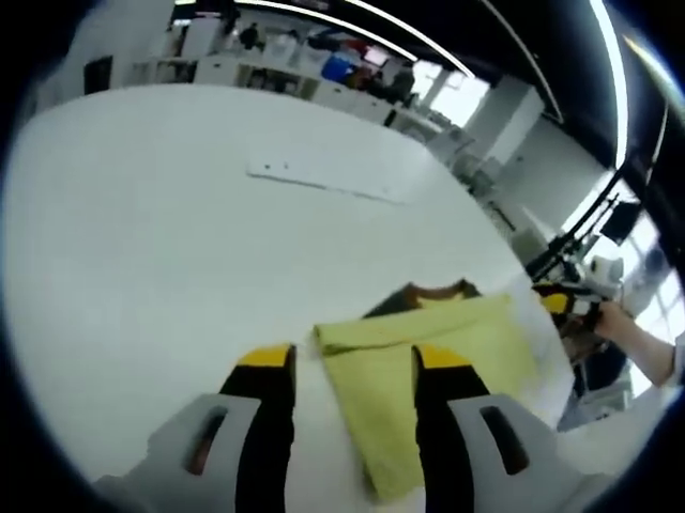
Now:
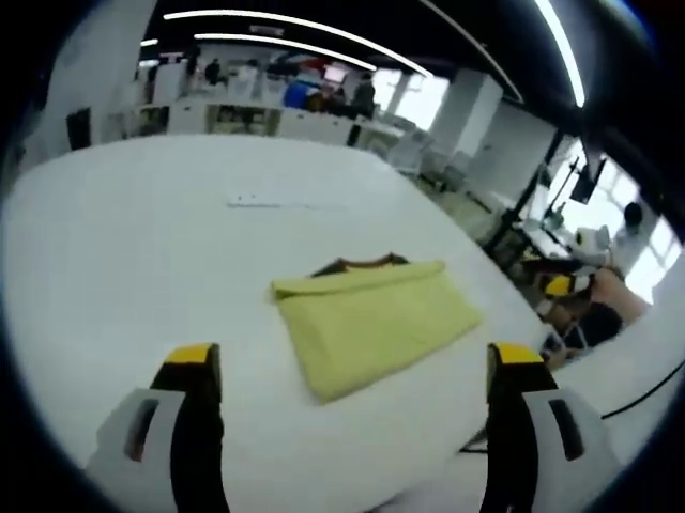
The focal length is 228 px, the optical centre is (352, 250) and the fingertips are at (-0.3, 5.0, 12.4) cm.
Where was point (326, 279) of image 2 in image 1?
[391, 322]
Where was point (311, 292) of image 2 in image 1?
[372, 345]
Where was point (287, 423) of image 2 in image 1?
out of view
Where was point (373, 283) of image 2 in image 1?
[444, 329]
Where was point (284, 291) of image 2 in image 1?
[337, 346]
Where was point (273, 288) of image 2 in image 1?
[318, 336]
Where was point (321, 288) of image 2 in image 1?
[384, 339]
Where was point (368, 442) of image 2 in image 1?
out of view
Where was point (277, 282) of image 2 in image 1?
[326, 330]
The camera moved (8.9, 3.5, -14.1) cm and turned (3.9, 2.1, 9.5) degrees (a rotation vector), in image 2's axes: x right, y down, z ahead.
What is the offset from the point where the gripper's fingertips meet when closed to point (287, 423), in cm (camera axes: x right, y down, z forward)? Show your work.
Match in image 1: out of view, so can't triangulate
Estimated depth ≈ 18.6 cm
Right of the camera ≈ -7.0 cm
Down from the camera ≈ 18.7 cm
Offset = (right, down, depth) - fingertips = (-7.0, 18.7, 18.6) - (-0.3, 5.0, 12.4) = (-6.7, 13.7, 6.2) cm
Would closing now pinch that exact spot? no
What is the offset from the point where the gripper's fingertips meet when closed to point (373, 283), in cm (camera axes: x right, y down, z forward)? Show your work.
Match in image 1: (444, 329)
Lens distortion: too large to triangulate
Estimated depth ≈ 39.0 cm
Right of the camera = (x - centre x) · depth / focal length = (373 - 352) · 39.0 / 228 = 3.6 cm
Down from the camera = (y - centre y) · depth / focal length = (283 - 250) · 39.0 / 228 = 5.6 cm
Offset = (right, down, depth) - fingertips = (3.6, 5.6, 39.0) - (-0.3, 5.0, 12.4) = (3.9, 0.6, 26.6) cm
Would closing now pinch that exact spot? no
